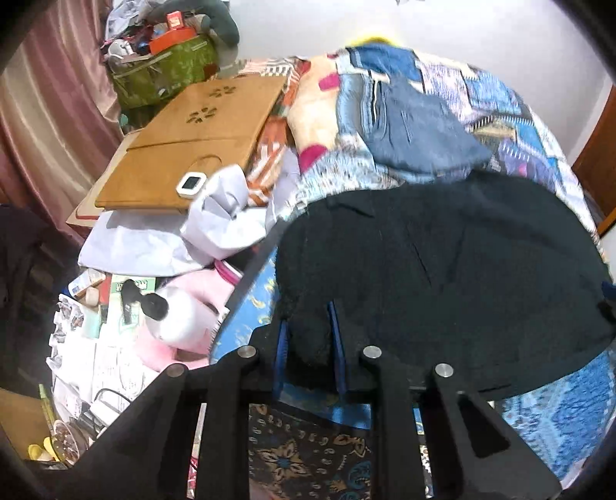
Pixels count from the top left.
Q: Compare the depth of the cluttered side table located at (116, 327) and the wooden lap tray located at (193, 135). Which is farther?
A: the wooden lap tray
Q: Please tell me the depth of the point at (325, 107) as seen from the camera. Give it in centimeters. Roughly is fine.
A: approximately 41 cm
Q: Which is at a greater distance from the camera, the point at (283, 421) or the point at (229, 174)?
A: the point at (229, 174)
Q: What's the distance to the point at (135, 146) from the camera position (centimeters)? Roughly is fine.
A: approximately 40 cm
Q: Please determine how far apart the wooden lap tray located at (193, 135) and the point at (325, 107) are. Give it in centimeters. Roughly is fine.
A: approximately 27 cm
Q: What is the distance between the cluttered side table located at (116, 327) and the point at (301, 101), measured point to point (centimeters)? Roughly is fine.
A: approximately 59 cm
